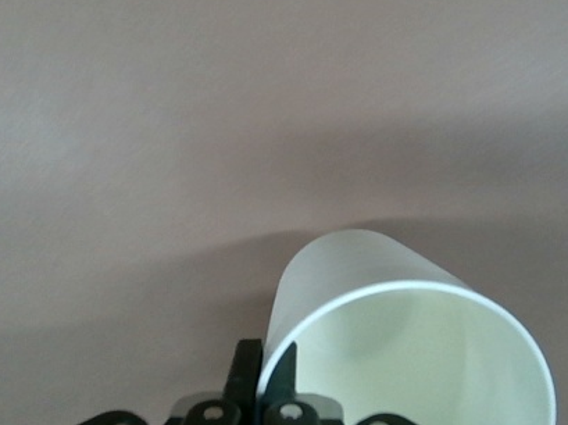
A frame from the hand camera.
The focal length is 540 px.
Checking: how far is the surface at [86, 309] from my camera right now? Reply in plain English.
The surface at [86, 309] sits about 0.232 m away.
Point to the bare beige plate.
I can't spot any bare beige plate.
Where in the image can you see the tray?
I don't see any tray in this image.
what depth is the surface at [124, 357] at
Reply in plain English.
It's roughly 0.235 m from the lens.
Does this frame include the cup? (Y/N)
Y
